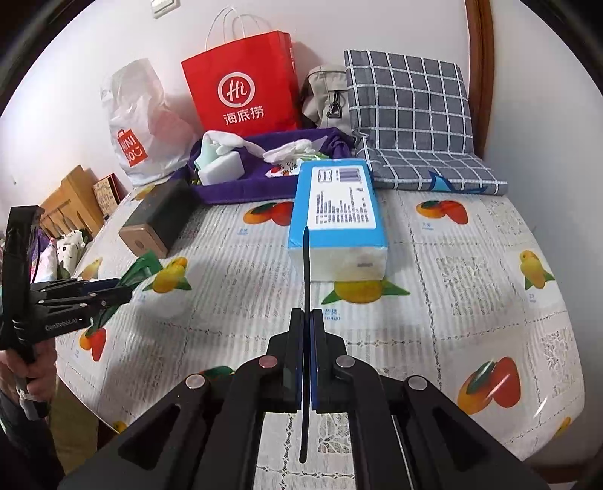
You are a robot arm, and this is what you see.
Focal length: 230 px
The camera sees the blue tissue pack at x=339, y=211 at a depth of 22.0 centimetres.
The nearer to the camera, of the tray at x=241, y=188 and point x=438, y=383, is point x=438, y=383.
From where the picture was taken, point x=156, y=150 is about 41.9 centimetres away.
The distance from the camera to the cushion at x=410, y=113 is 34.9 centimetres.
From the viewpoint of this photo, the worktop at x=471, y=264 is 22.4 centimetres away.
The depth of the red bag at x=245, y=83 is 37.4 centimetres.
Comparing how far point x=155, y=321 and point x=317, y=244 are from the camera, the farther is point x=155, y=321.
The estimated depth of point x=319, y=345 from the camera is 8.8 centimetres.
